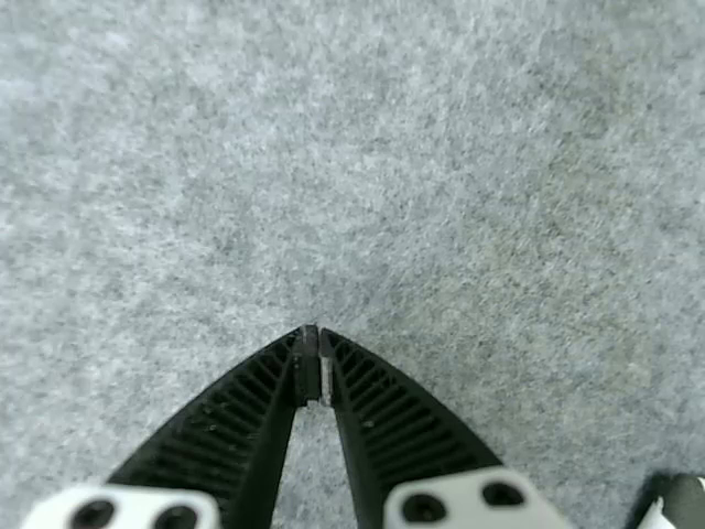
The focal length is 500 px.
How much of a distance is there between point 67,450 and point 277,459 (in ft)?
0.20

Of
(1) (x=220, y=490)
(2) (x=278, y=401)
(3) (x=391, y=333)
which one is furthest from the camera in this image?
(3) (x=391, y=333)

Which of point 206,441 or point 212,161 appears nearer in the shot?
point 206,441

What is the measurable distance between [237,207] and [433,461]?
0.243ft

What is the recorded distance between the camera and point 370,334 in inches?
5.26

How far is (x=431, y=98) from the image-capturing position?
0.12 m

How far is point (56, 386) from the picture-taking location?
124mm

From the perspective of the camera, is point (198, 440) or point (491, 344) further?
point (491, 344)

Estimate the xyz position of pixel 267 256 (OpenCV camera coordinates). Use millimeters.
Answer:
(-19, 0, 128)

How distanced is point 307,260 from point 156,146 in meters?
0.05

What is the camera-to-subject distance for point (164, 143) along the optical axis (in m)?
0.12

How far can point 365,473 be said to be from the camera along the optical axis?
82 mm

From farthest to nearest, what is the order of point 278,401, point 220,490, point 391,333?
1. point 391,333
2. point 278,401
3. point 220,490

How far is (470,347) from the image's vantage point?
137 millimetres

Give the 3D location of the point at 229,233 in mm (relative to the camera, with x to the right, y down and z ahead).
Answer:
(-28, -6, 125)

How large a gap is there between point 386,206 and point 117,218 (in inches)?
2.60

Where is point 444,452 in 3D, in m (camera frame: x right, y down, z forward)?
(0.018, 0.033, 0.086)

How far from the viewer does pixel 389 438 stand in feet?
0.29

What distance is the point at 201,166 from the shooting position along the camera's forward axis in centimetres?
12.2

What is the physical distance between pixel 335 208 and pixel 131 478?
2.93 inches

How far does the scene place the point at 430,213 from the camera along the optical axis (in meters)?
0.13

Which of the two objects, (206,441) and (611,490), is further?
(611,490)

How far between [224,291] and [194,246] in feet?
0.04
